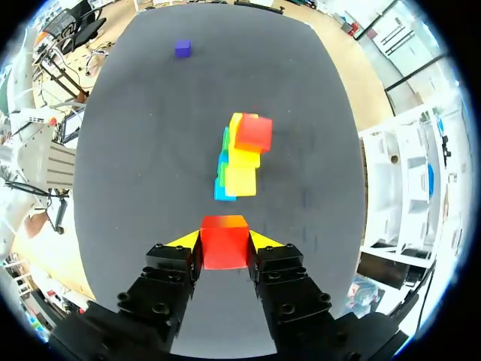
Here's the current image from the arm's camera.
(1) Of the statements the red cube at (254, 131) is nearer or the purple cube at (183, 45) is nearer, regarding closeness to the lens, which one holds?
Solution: The red cube is nearer.
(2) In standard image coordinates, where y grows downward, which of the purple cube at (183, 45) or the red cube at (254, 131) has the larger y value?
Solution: The red cube.
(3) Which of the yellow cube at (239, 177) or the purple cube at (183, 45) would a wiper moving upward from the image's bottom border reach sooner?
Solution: The yellow cube.
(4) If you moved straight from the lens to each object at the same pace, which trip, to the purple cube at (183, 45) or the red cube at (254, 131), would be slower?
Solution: The purple cube.
